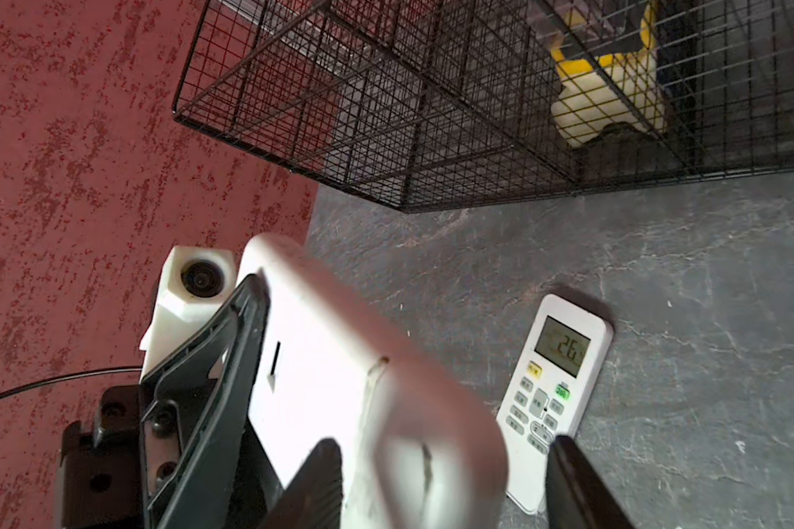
If the white remote control were pushed to the left in the image, would it end up nearer the photo's centre?
Answer: yes
To separate the white remote control from the gripper, is it good advice to move the white remote control toward the camera image's left?
Answer: no
